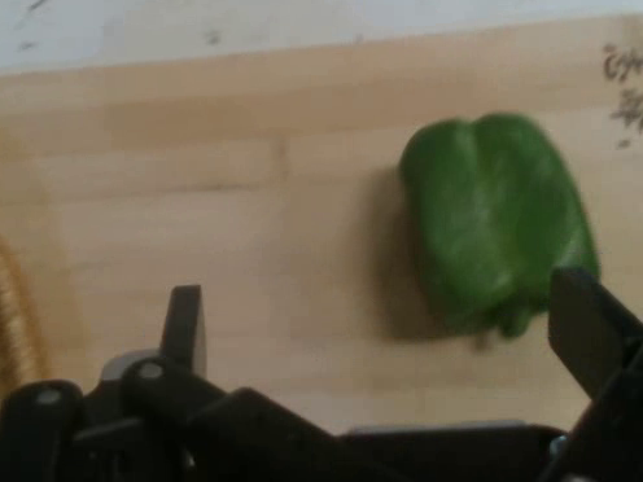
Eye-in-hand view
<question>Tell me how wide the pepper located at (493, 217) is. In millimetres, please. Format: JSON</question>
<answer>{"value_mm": 62}</answer>
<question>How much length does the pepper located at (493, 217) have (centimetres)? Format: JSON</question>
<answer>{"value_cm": 9}</answer>
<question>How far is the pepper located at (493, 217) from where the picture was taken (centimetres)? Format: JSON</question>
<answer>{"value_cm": 30}</answer>
